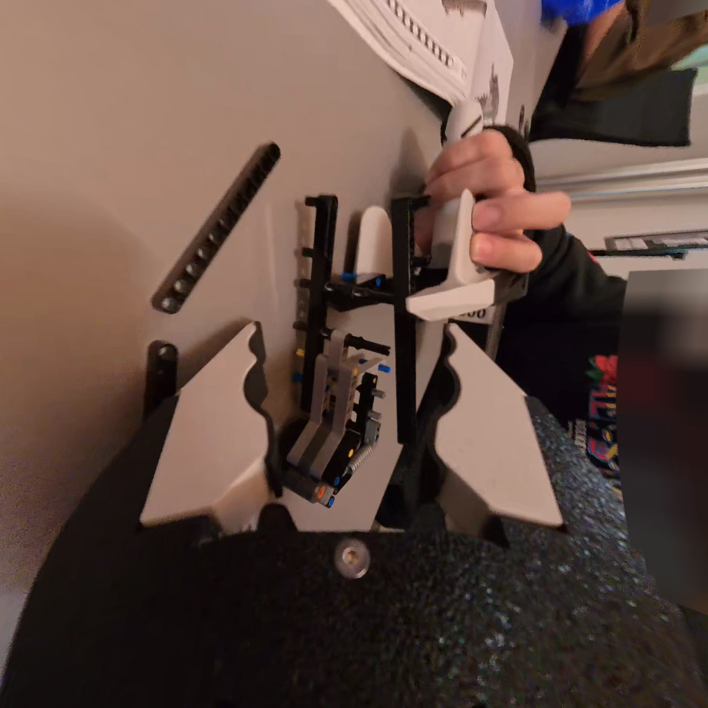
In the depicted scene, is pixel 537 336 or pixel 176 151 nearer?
pixel 176 151

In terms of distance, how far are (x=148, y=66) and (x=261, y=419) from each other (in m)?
0.119

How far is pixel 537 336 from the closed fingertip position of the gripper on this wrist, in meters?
0.384

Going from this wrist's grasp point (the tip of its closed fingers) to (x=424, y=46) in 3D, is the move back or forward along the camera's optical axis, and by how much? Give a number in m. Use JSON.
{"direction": "forward", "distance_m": 0.051}

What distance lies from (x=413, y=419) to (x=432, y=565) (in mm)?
96

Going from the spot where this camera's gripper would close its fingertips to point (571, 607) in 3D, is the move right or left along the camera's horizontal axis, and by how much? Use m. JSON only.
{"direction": "right", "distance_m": 0.034}

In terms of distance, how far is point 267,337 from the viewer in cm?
15.8

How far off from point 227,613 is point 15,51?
136 mm

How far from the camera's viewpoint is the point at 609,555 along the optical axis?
0.054 meters

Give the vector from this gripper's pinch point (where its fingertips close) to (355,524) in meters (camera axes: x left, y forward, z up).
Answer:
(-0.001, 0.143, -0.184)

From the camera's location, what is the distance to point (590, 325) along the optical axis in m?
0.408

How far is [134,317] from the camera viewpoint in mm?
107

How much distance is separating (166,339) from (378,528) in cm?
44.1

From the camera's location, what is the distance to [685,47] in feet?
2.158

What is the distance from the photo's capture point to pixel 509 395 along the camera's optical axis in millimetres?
90

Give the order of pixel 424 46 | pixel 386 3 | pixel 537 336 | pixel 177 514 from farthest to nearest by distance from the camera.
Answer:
1. pixel 537 336
2. pixel 424 46
3. pixel 386 3
4. pixel 177 514

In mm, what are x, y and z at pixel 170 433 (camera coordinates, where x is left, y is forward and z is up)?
(48, 77, -21)

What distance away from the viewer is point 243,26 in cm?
11.7

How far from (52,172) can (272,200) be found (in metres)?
0.078

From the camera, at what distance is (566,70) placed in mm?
773

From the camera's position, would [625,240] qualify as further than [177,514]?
Yes

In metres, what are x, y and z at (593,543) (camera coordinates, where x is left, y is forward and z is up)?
(-0.045, 0.056, -0.036)

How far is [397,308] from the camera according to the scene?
0.441 ft

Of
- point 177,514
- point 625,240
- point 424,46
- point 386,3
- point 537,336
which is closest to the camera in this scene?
point 177,514

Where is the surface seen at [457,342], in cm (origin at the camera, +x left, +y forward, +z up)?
(-4.0, 11.4, 0.4)

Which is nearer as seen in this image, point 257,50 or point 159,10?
point 159,10

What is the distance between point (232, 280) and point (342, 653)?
0.131m
